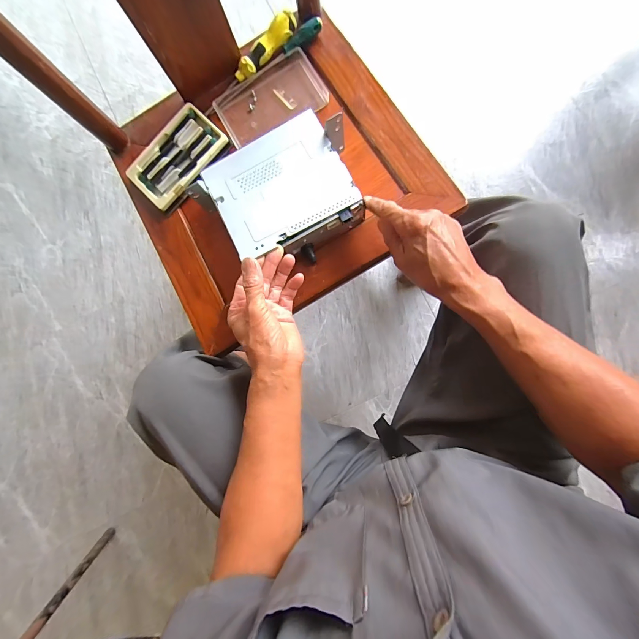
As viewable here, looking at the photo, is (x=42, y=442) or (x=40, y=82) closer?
(x=40, y=82)

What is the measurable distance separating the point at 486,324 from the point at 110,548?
1.119 meters

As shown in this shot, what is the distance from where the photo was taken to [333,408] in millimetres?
831

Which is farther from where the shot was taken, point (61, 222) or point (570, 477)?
point (61, 222)

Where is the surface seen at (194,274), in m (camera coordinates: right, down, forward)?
(-0.188, -0.067, 0.457)

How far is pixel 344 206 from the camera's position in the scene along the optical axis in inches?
15.37

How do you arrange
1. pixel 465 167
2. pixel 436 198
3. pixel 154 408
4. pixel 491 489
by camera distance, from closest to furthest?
pixel 491 489 < pixel 154 408 < pixel 436 198 < pixel 465 167

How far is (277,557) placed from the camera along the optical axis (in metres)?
0.319

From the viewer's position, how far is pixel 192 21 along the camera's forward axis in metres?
0.386

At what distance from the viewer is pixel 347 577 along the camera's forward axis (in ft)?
0.790

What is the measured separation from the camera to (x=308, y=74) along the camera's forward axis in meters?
0.463

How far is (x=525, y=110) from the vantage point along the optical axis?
2.663ft

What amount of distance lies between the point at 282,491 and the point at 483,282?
314 mm

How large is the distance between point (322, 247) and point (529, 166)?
2.394 feet

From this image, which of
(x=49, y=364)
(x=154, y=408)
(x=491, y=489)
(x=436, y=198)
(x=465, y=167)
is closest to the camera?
(x=491, y=489)

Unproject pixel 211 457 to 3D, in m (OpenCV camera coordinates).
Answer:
(-0.129, 0.166, 0.364)

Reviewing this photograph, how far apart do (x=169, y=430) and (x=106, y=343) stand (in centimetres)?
73.2

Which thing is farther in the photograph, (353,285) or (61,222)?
(61,222)

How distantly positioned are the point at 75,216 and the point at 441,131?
3.730ft

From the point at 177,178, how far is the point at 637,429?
0.609 meters

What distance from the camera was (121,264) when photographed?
3.077 ft

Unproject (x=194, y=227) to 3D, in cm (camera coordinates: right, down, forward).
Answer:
(-19.3, -14.3, 47.0)

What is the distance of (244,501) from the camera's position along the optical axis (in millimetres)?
322
